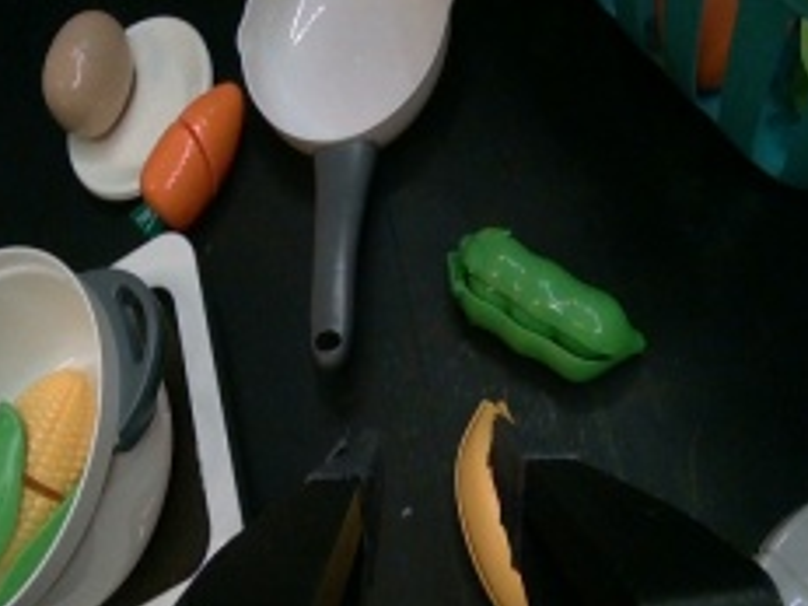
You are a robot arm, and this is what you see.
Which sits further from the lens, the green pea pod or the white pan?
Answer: The white pan
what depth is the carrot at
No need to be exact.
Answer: 299 mm
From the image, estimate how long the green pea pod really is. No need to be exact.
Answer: 88 mm
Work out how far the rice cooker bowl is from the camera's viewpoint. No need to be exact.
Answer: 245 mm
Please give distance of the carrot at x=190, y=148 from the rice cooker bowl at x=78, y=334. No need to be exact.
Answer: 101 mm
